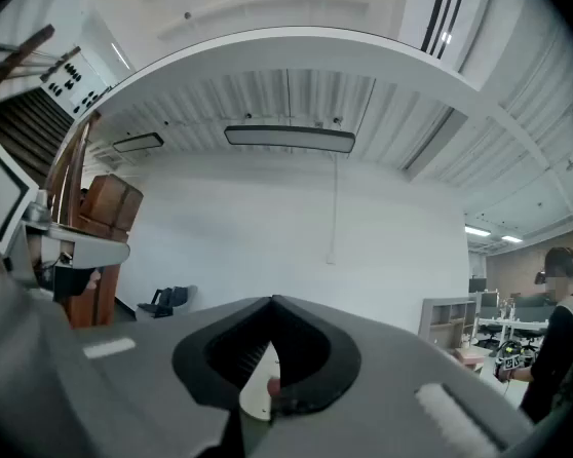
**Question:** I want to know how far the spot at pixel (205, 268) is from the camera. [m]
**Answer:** 1.46

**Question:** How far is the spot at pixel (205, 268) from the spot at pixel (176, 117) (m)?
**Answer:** 1.83

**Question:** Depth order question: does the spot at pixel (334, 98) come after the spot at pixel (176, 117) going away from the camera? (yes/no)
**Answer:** No

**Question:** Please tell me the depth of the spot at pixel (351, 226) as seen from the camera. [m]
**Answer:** 1.53

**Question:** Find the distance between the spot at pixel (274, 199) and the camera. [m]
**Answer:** 1.65

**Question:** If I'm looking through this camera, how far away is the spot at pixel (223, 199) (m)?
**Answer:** 1.68

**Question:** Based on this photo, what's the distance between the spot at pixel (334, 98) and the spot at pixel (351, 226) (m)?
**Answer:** 1.21

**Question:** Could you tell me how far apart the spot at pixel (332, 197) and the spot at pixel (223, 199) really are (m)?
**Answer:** 1.23

